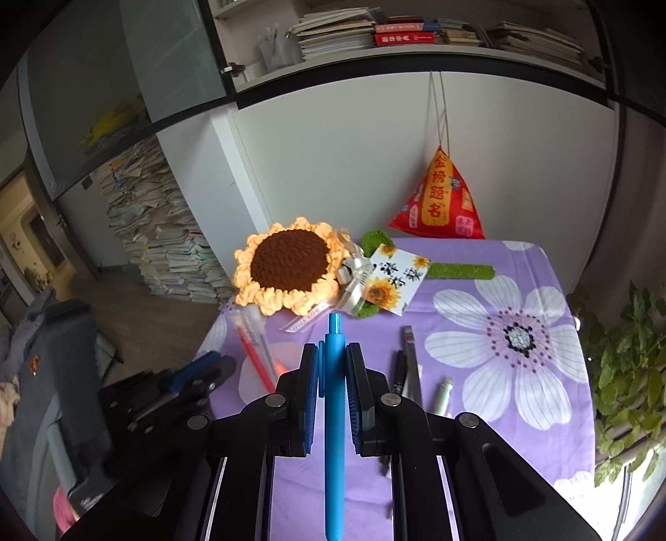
What's the camera's distance to the spot at [338, 433] (meters)? Roughly is fine. Answer: 0.11
Which is closer to where the photo was taken from, the spot at [334, 253] or the spot at [428, 420]? Answer: spot at [428, 420]
How far is the spot at [232, 273] from me, looking through this camera (meters)? Roughly is fine. Answer: 0.92
What's the distance to the spot at [455, 137] from the camera position (meters)? Roughly is fine. Answer: 0.46
